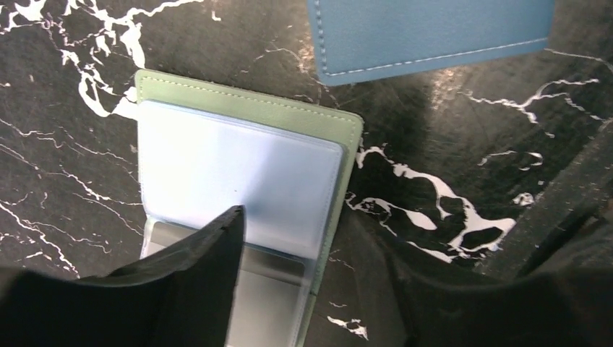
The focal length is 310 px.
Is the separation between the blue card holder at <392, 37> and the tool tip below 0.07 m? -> no
